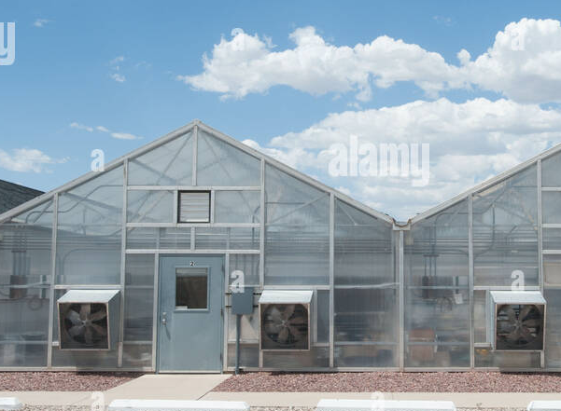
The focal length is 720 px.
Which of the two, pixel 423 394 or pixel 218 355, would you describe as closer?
pixel 423 394

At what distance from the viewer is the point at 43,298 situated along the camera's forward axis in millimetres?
15621

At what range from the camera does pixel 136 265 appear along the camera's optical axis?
609 inches

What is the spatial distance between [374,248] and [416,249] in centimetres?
86

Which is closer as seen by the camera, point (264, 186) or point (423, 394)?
point (423, 394)

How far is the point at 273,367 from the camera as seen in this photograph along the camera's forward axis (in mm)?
14832

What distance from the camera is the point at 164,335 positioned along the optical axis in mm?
15232

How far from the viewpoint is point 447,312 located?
14.3 metres

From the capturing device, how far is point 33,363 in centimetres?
1554

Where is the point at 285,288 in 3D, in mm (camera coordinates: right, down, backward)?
(121, 1702, -14888)

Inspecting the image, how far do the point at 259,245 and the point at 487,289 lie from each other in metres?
4.75

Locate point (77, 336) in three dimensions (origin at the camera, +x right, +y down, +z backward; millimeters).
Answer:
(-3967, 2612, -15003)

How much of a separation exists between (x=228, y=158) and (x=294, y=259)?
254cm

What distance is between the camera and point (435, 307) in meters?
14.3

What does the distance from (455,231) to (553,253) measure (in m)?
2.10

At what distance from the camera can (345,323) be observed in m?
14.6

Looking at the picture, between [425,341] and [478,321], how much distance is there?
115 centimetres

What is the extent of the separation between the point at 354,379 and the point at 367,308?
1.56m

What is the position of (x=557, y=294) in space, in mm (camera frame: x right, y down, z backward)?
(5644, 1819, -14150)

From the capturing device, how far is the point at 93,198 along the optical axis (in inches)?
617
